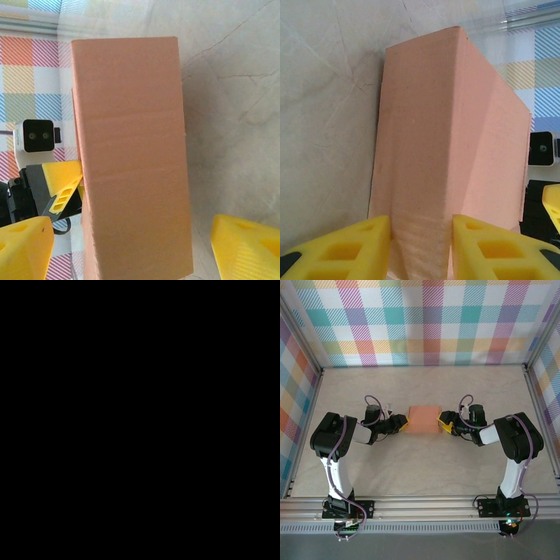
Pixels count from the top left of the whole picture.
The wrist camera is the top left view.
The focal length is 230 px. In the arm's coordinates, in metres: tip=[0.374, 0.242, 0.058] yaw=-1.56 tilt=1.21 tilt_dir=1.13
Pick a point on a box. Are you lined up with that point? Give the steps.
Box: pixel (128, 134)
Going straight down, the gripper lands at: (218, 210)
Gap right in the picture ≈ 0.010 m (as if seen from straight overhead; perspective puts the point's pixel left of the landing spot)
Gap up in the picture ≈ 0.038 m
Picture right, in the arm's axes = (cos(yaw), sin(yaw)) = (cos(-1.56), sin(-1.56)) = (0.011, -1.000)
Picture up, in the arm's axes = (-sin(yaw), cos(yaw)) = (1.000, 0.011)
Move = gap right * picture right + gap up * picture up = 0.010 * (0.011, -1.000) + 0.038 * (1.000, 0.011) = (0.038, -0.010) m
Target = tip + move = (0.374, 0.242) + (0.038, -0.010) = (0.412, 0.232) m
Length of the move = sqrt(0.038^2 + (-0.010)^2) = 0.039 m
Lined up (within 0.02 m)? 0.039 >= 0.02, so no
